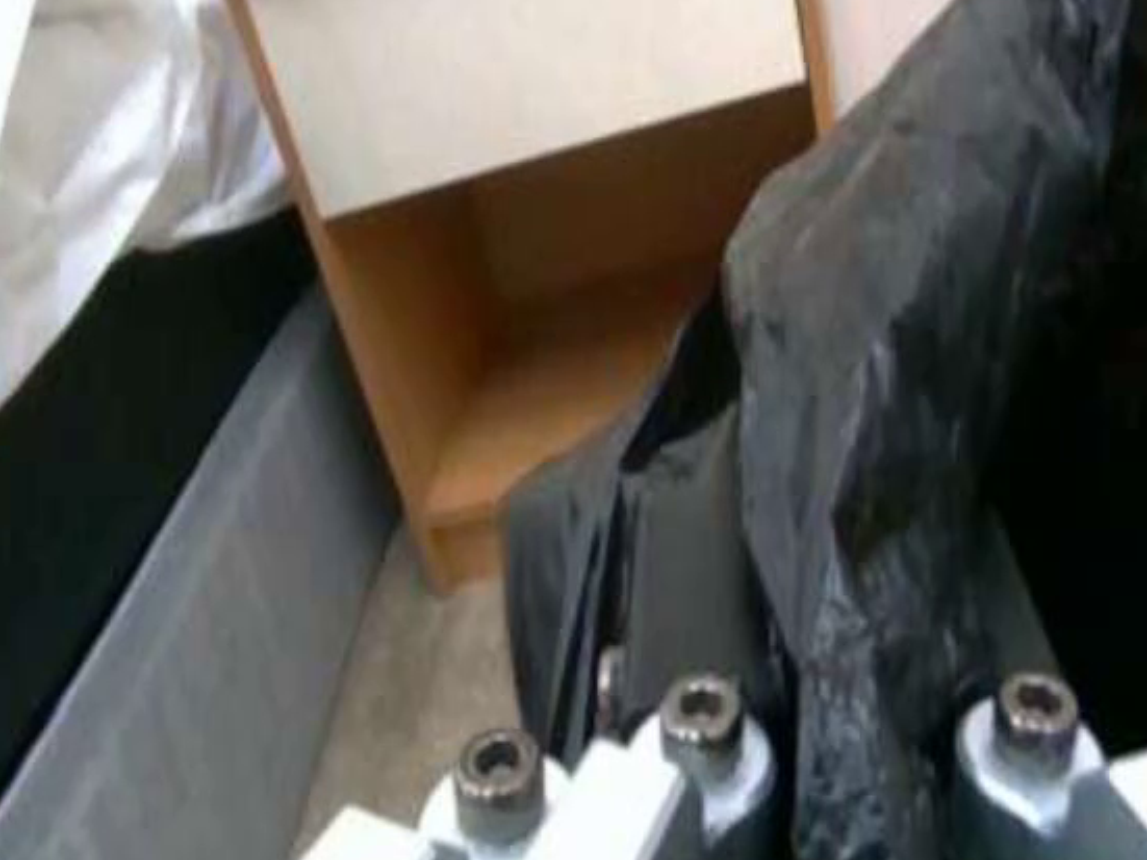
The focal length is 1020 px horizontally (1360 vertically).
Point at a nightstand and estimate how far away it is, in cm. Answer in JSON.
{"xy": [533, 28], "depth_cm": 68.8}
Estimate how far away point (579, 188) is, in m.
1.060
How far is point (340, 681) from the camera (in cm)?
82.3
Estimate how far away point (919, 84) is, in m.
0.130
